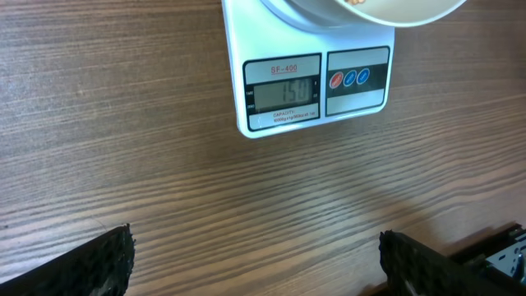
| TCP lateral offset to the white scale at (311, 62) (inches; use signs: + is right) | +1.5 |
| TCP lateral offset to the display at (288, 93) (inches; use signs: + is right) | +0.8 |
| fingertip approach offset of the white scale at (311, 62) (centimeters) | 15.1 |
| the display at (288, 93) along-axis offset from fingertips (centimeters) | 14.3 |
